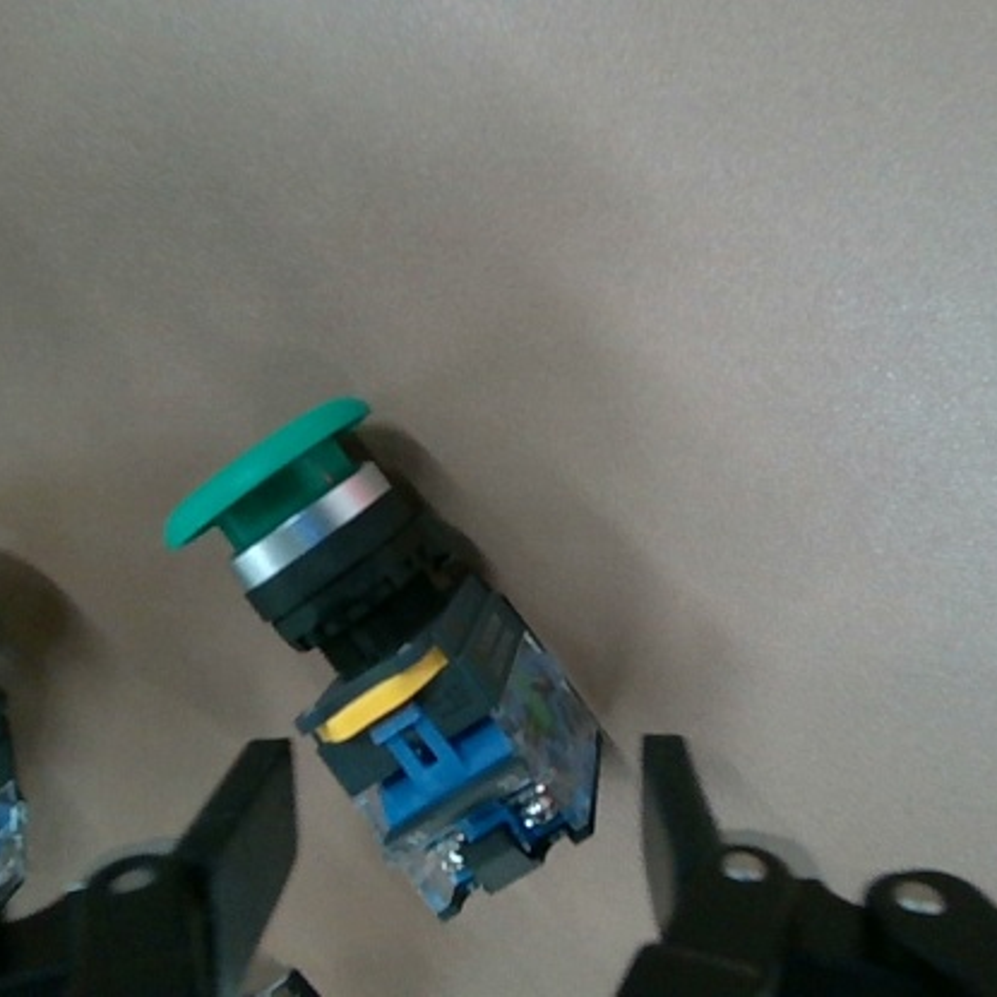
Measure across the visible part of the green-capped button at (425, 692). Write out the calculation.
True span ≈ 7.8 cm
Endpoints: (251, 447), (542, 856)
Apparent span = √((542 - 251)² + (856 - 447)²) = 502 px
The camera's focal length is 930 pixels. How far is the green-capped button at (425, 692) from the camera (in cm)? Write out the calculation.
Distance from the camera = focal length · true span / apparent span = 930 · 7.8 / 502 = 14.5 cm
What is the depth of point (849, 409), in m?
0.157
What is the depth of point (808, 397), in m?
0.158
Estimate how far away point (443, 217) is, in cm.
16.0
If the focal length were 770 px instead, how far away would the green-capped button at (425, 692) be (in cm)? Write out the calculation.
Distance from the camera = focal length · true span / apparent span = 770 · 7.8 / 502 = 12.0 cm
